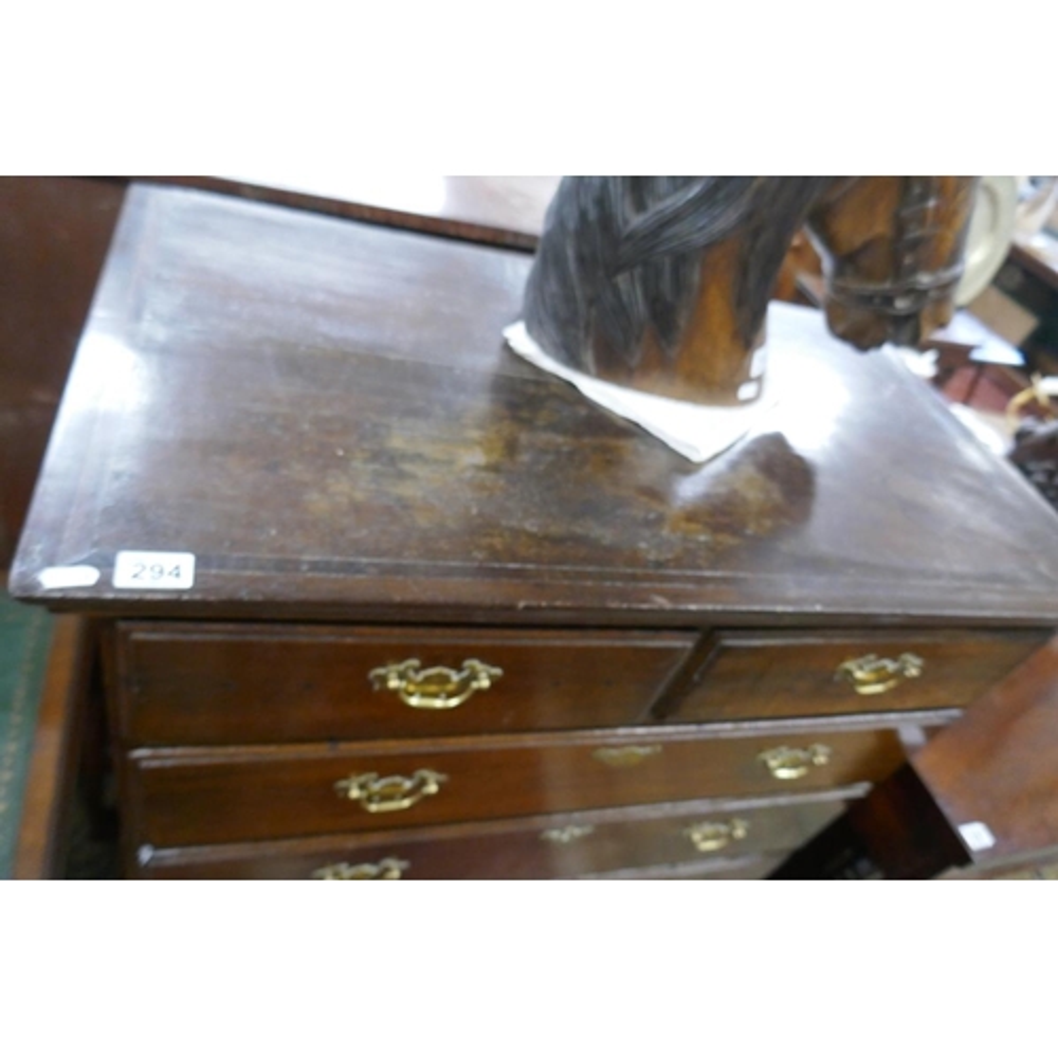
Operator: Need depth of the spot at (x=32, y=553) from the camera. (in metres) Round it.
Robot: About 0.62 metres
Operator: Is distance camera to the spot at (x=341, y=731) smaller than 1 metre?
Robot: Yes
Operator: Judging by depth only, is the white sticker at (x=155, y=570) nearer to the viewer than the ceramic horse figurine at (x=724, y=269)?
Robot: Yes
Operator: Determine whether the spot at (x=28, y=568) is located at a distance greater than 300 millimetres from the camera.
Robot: Yes
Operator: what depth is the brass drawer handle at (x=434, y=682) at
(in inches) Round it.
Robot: About 30 inches
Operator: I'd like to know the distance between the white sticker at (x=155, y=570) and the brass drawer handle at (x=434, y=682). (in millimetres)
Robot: About 226 millimetres
